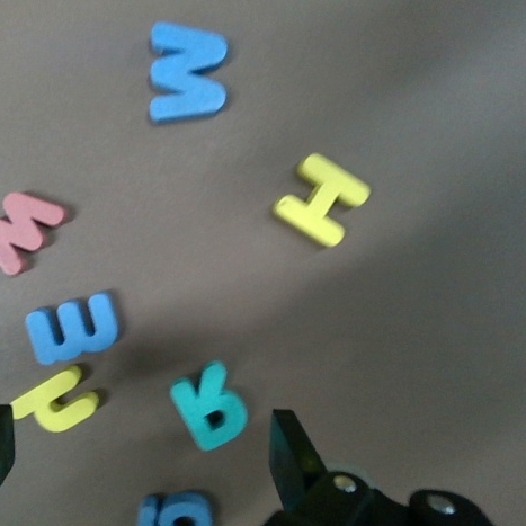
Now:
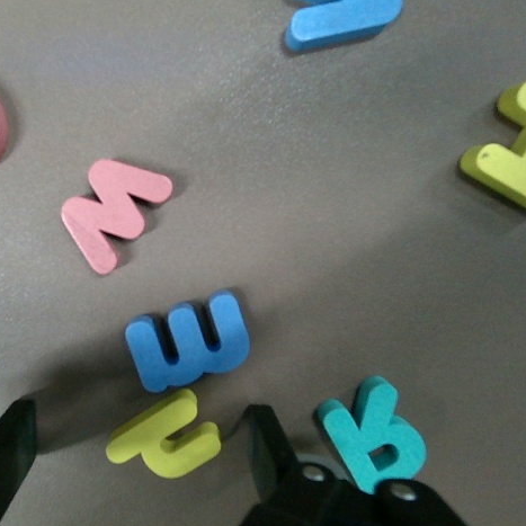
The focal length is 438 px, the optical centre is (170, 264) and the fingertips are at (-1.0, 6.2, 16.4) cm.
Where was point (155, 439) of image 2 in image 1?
[45, 401]
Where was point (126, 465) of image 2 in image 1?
[23, 421]
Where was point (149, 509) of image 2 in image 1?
[41, 457]
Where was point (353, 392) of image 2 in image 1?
[197, 372]
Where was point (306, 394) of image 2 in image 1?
[162, 372]
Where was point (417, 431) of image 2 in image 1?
[239, 401]
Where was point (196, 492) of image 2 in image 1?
[77, 445]
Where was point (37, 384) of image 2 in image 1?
out of view
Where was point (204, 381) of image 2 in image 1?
[84, 357]
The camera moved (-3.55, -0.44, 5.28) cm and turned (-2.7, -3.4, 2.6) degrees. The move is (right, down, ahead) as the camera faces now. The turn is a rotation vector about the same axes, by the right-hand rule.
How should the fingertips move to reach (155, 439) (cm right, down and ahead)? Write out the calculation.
Match in image 1: (45, 401)
Lens distortion: small
Corrected for the turn = (45, 401) rotated by (2.7, 3.4, -2.6) degrees = (80, 382)
Parallax in x = 80 - 155 = -75 px
Pixels from centre = 80 - 170 = -90 px
Depth = (focal length * move right - pixels from centre * move ahead) / parallax = (438 * (-3.55) - (-90) * 5.28) / (-75) = (-1554.9 - (-475.2)) / (-75) = -1079.7 / (-75) = 14.4 cm
Right of the camera = (x - centre x) * depth / focal length = (155 - 170) * 14.4 / 438 = -0.5 cm
Down from the camera = (y - centre y) * depth / focal length = (439 - 264) * 14.4 / 438 = 5.8 cm
From the fingertips = (right, down, depth) - fingertips = (-0.5, 5.8, 14.4) - (-1.0, 6.2, 16.4) = (0.5, -0.4, -2.0) cm
Would the fingertips close on that exact spot? yes
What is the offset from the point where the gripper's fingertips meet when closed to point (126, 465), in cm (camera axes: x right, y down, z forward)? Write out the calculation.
Match in image 1: (23, 421)
Lens distortion: small
Corrected for the turn = (23, 421) rotated by (2.7, 3.4, -2.6) degrees = (60, 401)
Parallax in x = 60 - 126 = -66 px
Pixels from centre = 60 - 170 = -110 px
Depth = (focal length * move right - pixels from centre * move ahead) / parallax = (438 * (-3.55) - (-110) * 5.28) / (-66) = (-1554.9 - (-580.8)) / (-66) = -974.1 / (-66) = 14.8 cm
Right of the camera = (x - centre x) * depth / focal length = (126 - 170) * 14.8 / 438 = -1.5 cm
Down from the camera = (y - centre y) * depth / focal length = (465 - 264) * 14.8 / 438 = 6.8 cm
From the fingertips = (right, down, depth) - fingertips = (-1.5, 6.8, 14.8) - (-1.0, 6.2, 16.4) = (-0.5, 0.6, -1.6) cm
Would the fingertips close on that exact spot? yes
